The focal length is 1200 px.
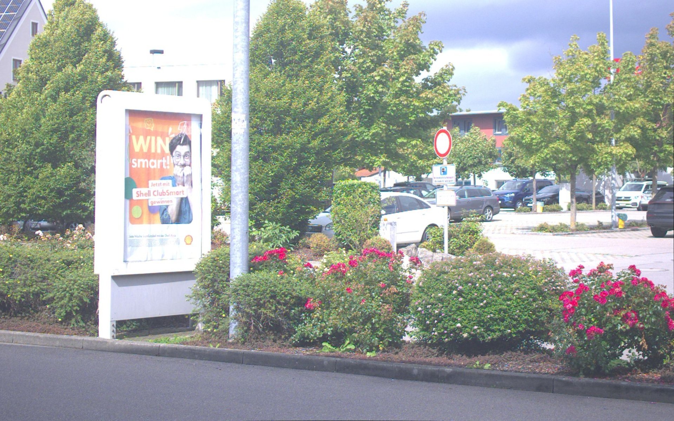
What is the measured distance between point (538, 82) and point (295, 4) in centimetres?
1588

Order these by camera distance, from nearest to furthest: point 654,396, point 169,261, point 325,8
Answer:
point 654,396, point 169,261, point 325,8

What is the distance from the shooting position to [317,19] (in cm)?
2711

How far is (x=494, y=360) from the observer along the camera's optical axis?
10.3 m

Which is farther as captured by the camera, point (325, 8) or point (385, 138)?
point (325, 8)

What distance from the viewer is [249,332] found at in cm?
1169

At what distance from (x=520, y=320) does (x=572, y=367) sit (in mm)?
728

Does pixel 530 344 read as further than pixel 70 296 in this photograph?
No

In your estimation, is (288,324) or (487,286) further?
(288,324)

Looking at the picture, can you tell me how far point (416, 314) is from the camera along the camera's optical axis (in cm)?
1118

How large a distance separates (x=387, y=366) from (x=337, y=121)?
54.3 ft

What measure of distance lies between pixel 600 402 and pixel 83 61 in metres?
26.2

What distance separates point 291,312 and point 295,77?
51.5 ft

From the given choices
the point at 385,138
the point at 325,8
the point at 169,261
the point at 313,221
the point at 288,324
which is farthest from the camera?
the point at 325,8

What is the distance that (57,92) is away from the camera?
1297 inches

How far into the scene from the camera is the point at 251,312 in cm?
1177

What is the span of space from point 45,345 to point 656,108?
32.4 metres

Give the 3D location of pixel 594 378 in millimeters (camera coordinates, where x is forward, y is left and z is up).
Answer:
(9376, -2021, -1337)

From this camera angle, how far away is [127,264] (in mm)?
13034

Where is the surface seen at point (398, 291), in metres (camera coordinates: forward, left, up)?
(10.86, -0.57, -0.76)

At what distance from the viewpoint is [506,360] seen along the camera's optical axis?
1025cm

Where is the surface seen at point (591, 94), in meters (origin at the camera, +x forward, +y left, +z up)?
(38.43, -8.21, 3.55)

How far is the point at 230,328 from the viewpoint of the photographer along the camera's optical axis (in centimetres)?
1281
